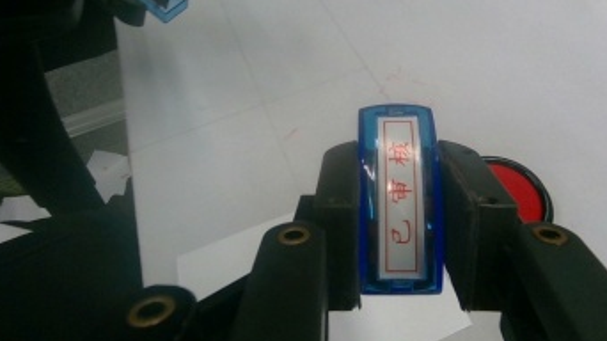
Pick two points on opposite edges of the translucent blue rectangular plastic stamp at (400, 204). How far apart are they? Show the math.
True size ≈ 4.4 cm
Edges: (399, 105), (402, 291)
Size in pixels = √((402 − 399)² + (291 − 105)²) = 186 px
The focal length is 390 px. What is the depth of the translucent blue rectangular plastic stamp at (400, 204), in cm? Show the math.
Distance = focal length × true size ÷ size in pixels = 390 × 4.4 ÷ 186 = 9.2 cm
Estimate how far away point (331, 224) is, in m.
0.075
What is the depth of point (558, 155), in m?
0.270
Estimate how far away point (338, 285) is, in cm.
7.8
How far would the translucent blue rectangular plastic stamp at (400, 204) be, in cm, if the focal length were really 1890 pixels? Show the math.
Distance = focal length × true size ÷ size in pixels = 1890 × 4.4 ÷ 186 = 44.7 cm
